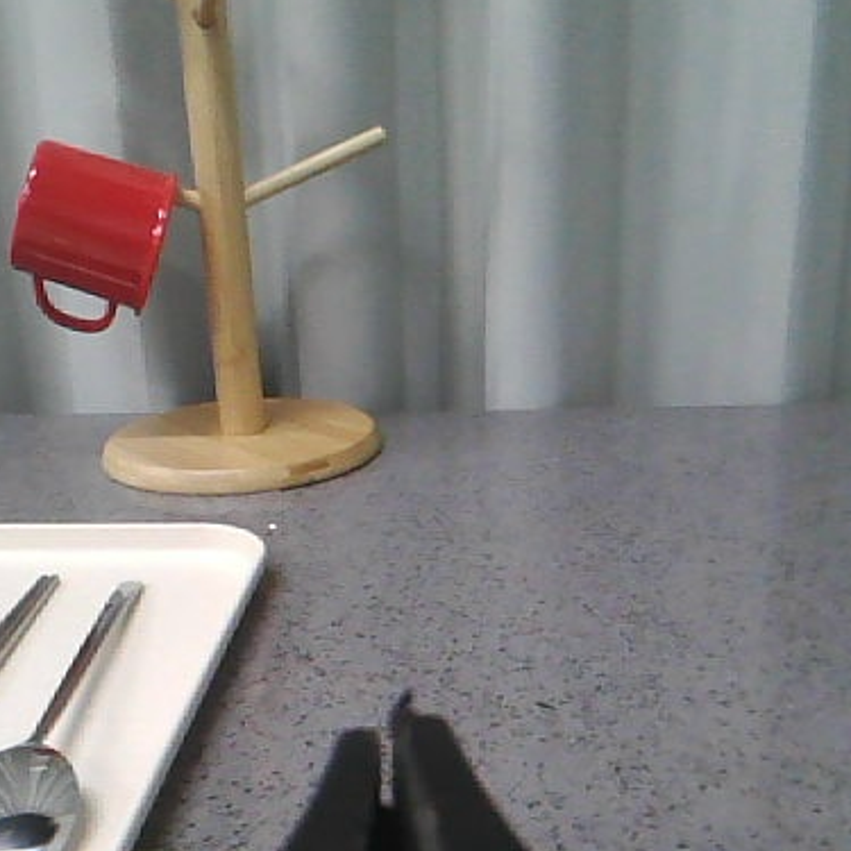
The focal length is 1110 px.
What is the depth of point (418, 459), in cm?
58.8
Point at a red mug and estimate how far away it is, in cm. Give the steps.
Pixel: (91, 225)
Opposite edges: (16, 221), (158, 263)
Size in pixels = √((158 − 16)² + (263 − 221)²) = 148 px
Actual size ≈ 6.7 cm
Depth = focal length × actual size ÷ size in pixels = 1110 × 6.7 ÷ 148 = 50.2 cm
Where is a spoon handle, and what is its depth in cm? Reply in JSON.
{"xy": [125, 593], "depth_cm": 43.2}
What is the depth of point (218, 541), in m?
0.461
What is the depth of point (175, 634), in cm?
40.2
